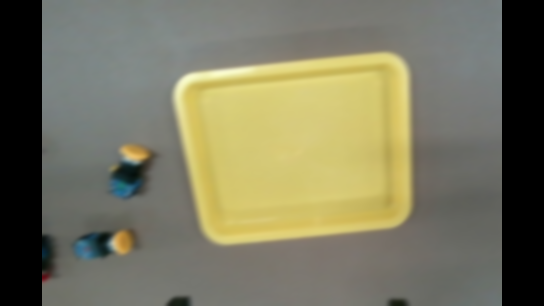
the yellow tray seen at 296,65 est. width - 336 mm.
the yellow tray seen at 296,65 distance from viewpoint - 468 mm.
